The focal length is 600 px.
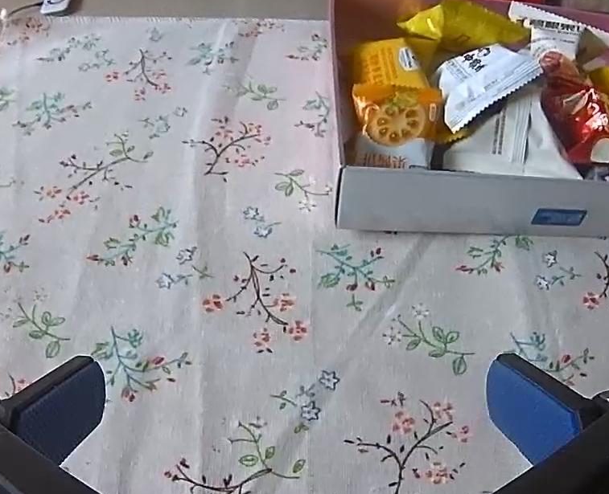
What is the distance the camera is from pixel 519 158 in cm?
31.9

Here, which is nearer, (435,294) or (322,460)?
(322,460)

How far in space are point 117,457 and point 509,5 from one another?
15.93 inches

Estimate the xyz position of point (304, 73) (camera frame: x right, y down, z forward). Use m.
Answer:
(0.000, -0.126, 0.424)

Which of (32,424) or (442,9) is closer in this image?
(32,424)

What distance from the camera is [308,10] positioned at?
1084mm

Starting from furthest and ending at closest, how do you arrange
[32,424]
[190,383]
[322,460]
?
[190,383], [322,460], [32,424]

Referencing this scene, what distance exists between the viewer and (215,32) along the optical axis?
45.5cm

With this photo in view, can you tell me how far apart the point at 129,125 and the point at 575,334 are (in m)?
0.306

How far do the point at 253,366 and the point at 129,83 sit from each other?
0.244 meters

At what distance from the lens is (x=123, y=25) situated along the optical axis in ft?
1.512

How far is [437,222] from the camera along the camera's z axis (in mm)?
322

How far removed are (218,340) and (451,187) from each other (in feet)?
0.461

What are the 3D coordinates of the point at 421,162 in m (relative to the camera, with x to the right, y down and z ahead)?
(0.064, -0.045, 0.319)

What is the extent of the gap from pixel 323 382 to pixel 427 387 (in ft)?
0.163

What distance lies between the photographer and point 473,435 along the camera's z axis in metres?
0.261

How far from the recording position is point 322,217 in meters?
0.340

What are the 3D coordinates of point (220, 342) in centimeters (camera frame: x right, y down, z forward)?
(-4.1, 4.7, 29.0)

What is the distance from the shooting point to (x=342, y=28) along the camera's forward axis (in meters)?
0.432

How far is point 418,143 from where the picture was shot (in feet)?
1.046

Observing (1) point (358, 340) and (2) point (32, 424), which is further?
(1) point (358, 340)

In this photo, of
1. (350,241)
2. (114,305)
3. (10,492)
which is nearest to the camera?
(10,492)

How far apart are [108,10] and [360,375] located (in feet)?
3.416
